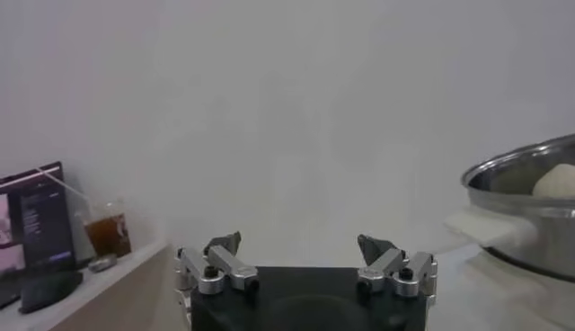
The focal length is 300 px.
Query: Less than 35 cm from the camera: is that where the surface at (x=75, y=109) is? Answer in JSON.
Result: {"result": false}
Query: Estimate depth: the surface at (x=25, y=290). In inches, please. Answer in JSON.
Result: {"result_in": 17.6}
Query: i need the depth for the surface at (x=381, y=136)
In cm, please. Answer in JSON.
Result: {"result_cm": 65.4}
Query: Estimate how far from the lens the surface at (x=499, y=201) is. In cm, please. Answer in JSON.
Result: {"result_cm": 28.8}
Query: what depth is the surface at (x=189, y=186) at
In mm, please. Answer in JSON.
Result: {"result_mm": 699}
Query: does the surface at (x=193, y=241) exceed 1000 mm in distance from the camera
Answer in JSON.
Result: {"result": false}
